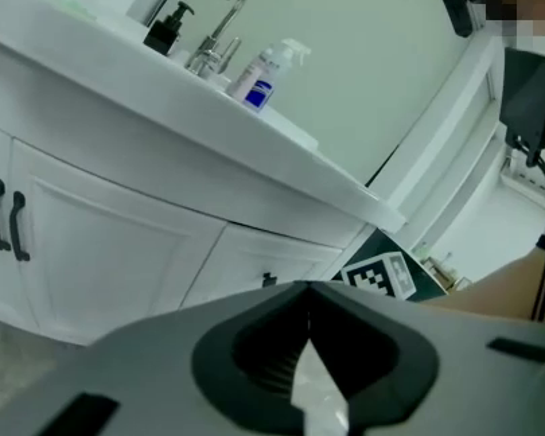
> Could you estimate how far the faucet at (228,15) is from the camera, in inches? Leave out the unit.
14.3
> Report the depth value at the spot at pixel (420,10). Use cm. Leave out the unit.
58.7
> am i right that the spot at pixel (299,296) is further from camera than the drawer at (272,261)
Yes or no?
no
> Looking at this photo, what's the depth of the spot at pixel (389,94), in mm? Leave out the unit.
934
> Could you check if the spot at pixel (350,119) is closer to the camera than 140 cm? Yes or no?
yes
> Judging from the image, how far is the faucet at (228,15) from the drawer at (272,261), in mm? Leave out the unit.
594
